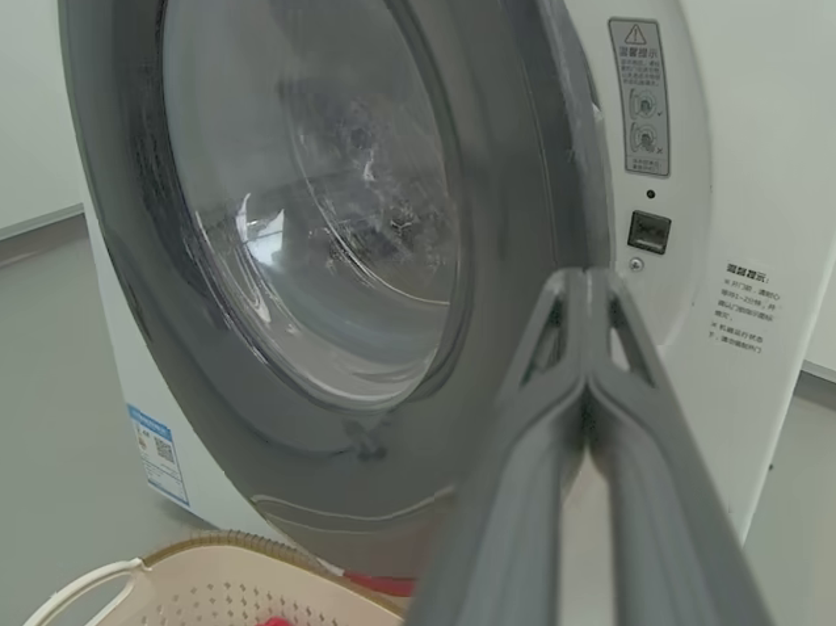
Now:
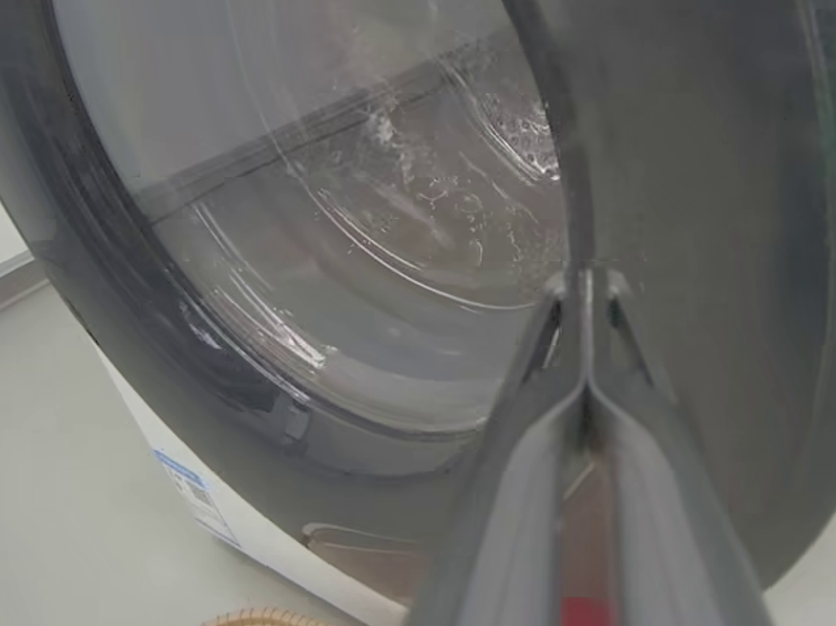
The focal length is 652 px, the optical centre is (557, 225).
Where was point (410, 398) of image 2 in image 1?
[391, 350]
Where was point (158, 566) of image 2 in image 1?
[105, 520]
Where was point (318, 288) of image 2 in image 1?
[329, 267]
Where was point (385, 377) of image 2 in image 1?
[373, 335]
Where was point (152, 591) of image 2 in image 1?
[99, 540]
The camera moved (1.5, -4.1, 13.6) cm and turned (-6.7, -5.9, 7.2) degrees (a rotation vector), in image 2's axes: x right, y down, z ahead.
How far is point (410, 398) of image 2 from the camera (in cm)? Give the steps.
Match in image 1: (391, 350)
Lens distortion: small
With the camera's turn undone = (391, 350) rotated by (6.7, 5.9, -7.2) degrees = (474, 286)
Shift in y = 286 - 398 = -112 px
Pixels from centre = 286 - 225 = 61 px
Depth = (focal length * move down - pixels from centre * move ahead) / shift = (652 * (-4.1) - 61 * 13.6) / (-112) = (-2673.2 - 829.6) / (-112) = -3502.8 / (-112) = 31.3 cm
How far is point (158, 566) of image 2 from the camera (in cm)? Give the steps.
Match in image 1: (105, 520)
Lens distortion: too large to triangulate
Depth ≈ 58.2 cm
